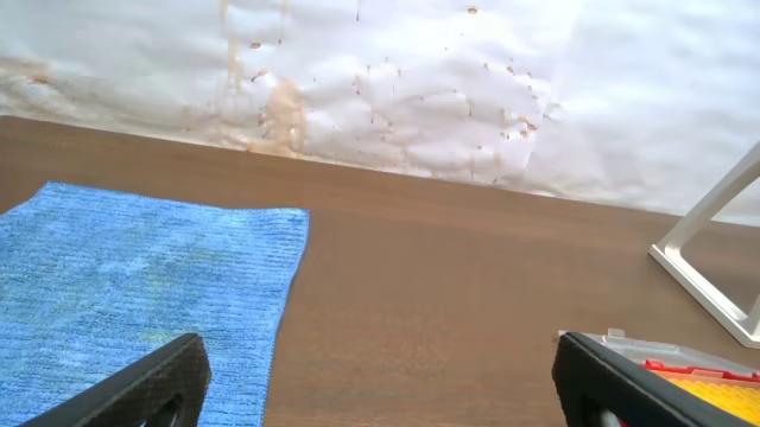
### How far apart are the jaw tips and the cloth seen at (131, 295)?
29.9 centimeters

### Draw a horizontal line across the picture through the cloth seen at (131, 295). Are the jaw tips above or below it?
below

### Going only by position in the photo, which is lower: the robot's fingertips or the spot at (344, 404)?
the spot at (344, 404)

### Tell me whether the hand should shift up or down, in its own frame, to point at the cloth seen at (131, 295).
down

